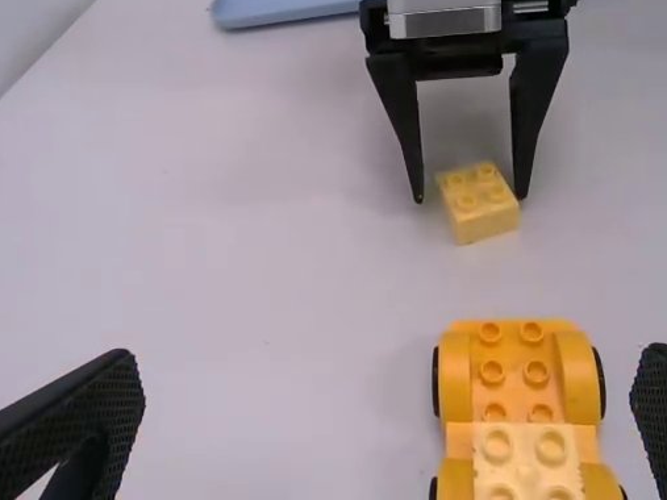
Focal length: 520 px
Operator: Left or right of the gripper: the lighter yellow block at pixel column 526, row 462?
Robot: Right
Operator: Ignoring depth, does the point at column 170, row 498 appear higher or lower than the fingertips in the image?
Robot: Lower
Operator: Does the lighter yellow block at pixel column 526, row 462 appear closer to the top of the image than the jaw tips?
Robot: No
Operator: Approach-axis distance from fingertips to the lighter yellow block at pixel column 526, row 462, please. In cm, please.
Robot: 3 cm
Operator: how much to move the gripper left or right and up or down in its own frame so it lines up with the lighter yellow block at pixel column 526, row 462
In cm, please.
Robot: Right 4 cm, then down 7 cm
